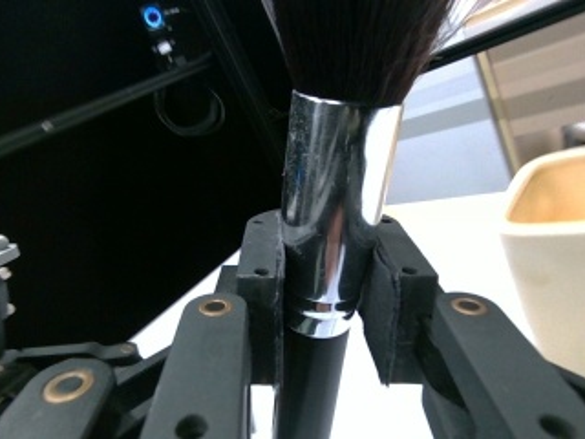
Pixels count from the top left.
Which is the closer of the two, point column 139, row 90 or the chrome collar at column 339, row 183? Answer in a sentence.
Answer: Of the two, point column 139, row 90 and the chrome collar at column 339, row 183, the one nearest the camera is the chrome collar at column 339, row 183.
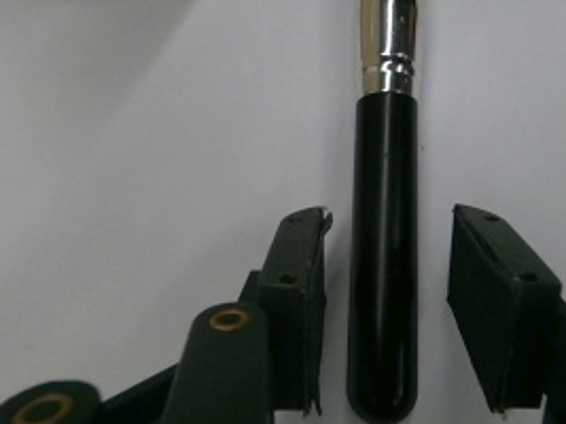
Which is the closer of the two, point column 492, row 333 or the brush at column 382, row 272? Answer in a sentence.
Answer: Of the two, point column 492, row 333 and the brush at column 382, row 272, the one nearest the camera is point column 492, row 333.
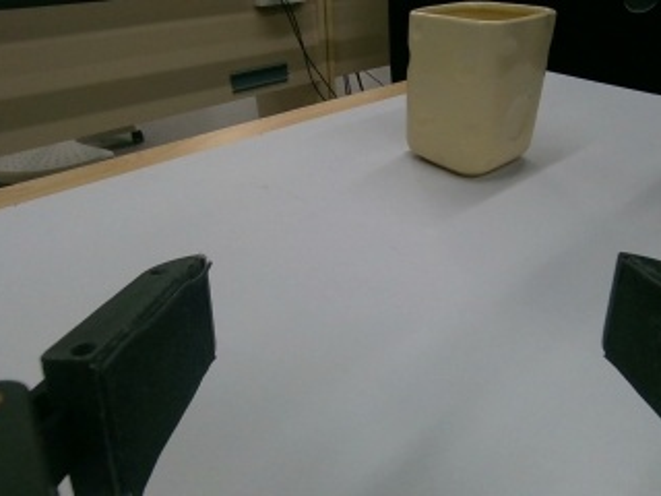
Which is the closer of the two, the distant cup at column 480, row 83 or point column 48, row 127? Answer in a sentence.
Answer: Of the two, the distant cup at column 480, row 83 and point column 48, row 127, the one nearest the camera is the distant cup at column 480, row 83.
